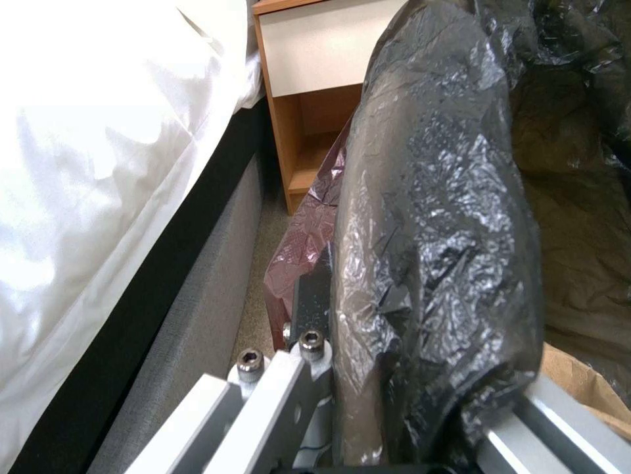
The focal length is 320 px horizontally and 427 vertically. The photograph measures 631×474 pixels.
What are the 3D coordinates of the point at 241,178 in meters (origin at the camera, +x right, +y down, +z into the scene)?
(-0.160, -0.103, 0.723)

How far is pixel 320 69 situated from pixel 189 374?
55.8 cm

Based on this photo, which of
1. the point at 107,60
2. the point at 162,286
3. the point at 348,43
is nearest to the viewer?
the point at 107,60

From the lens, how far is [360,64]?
733 mm

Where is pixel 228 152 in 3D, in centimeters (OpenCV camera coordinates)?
(-16.9, -13.0, 64.2)

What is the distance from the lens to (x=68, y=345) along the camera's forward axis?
0.983ft

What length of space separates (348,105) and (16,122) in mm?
915

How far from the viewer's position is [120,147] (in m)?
0.343

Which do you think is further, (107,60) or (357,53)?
(357,53)

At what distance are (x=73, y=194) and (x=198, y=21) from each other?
0.256m

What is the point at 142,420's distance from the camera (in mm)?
378

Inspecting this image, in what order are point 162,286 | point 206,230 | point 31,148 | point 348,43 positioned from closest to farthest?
point 31,148 < point 162,286 < point 206,230 < point 348,43

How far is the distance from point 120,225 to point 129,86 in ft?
0.390

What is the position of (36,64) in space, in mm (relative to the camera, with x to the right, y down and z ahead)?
(-249, -118, 287)

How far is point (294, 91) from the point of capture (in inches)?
30.33

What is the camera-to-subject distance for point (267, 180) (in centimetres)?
98.6

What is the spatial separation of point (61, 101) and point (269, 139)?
642 millimetres

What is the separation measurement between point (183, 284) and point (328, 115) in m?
0.729

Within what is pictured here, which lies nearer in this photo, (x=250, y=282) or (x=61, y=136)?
(x=61, y=136)

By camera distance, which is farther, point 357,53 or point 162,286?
point 357,53

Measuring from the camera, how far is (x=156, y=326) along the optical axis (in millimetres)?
439

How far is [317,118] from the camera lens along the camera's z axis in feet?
3.567

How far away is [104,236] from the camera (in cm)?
32.7
